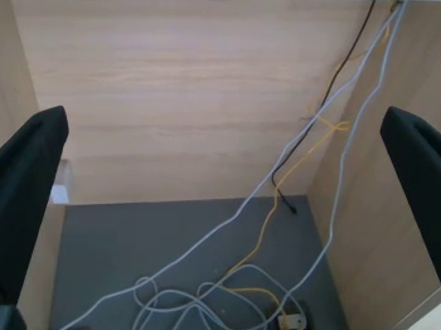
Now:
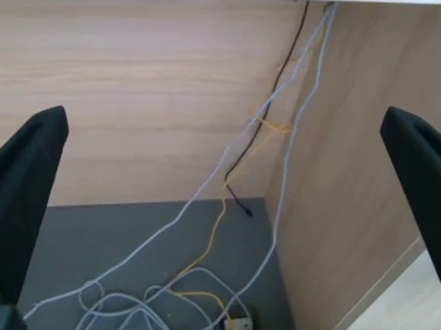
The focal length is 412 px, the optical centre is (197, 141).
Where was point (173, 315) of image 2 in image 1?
[227, 311]
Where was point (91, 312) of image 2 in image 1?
[146, 308]
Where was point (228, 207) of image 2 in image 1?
[278, 204]
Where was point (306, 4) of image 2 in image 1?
[372, 3]
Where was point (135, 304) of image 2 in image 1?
[189, 300]
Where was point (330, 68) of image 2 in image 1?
[394, 67]
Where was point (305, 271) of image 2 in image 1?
[360, 267]
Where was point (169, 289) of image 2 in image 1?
[221, 285]
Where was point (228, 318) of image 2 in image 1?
[283, 313]
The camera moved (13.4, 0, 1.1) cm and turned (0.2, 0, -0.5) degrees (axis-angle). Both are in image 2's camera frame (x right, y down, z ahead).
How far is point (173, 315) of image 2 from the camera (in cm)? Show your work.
In image 1: (227, 311)
Lens distortion: small
With the camera's turn undone = (227, 311) rotated by (-0.2, 0, 0.5) degrees = (226, 313)
Disparity in x = 226 - 173 = 53 px
Pixels from centre = 226 - 197 = 29 px
Depth = (focal length · move right - pixels from centre · move ahead) / disparity = (412 · 13.4 - 29 · 1.1) / 53 = (5520.8 - 31.9) / 53 = 5488.9 / 53 = 103.6 cm
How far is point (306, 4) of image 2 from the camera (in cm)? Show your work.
In image 1: (372, 3)
Lens distortion: small
With the camera's turn undone = (372, 3) rotated by (-0.2, 0, 0.5) degrees = (373, 6)
Disparity in x = 373 - 306 = 67 px
Pixels from centre = 373 - 197 = 176 px
Depth = (focal length · move right - pixels from centre · move ahead) / disparity = (412 · 13.4 - 176 · 1.1) / 67 = (5520.8 - 193.6) / 67 = 5327.2 / 67 = 79.5 cm
